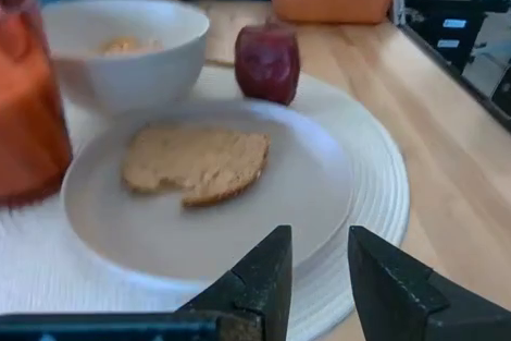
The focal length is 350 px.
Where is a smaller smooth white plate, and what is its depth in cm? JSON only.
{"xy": [171, 244], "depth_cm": 20.5}
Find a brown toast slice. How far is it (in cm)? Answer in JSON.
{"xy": [202, 160], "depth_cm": 25.2}
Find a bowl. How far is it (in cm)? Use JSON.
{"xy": [115, 83], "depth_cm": 25.9}
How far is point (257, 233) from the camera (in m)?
0.216
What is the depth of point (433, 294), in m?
0.064
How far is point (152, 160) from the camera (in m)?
0.250
